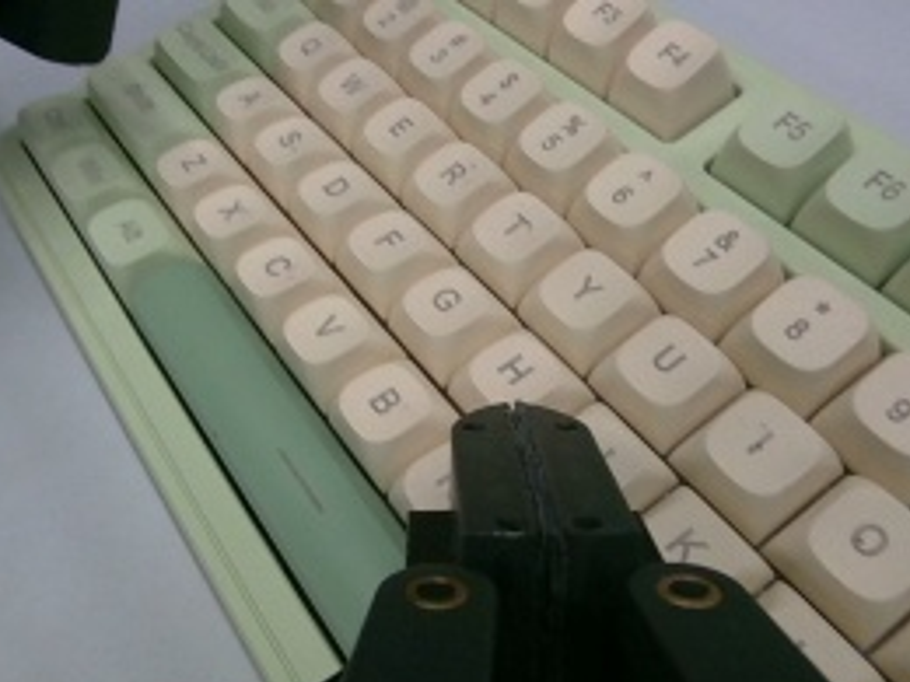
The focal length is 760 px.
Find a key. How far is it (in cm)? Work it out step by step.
Position in the image: (547, 225)
Edges: (482, 278), (548, 212)
Size in the image = √((548 − 482)² + (278 − 212)²) = 93 px
True size ≈ 1.7 cm
Distance from the camera = focal length × true size / size in the image = 760 × 1.7 / 93 = 13.9 cm
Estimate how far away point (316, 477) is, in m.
0.119
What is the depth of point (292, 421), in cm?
12.5
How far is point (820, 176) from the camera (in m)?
0.128
